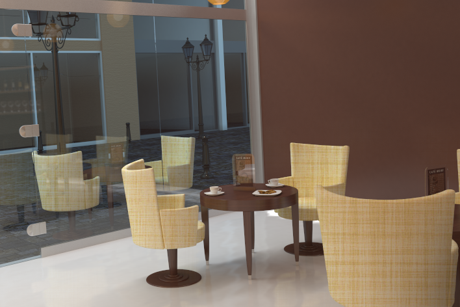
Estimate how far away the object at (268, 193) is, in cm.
498.1
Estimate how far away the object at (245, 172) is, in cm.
521.1
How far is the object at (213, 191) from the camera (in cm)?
510.4
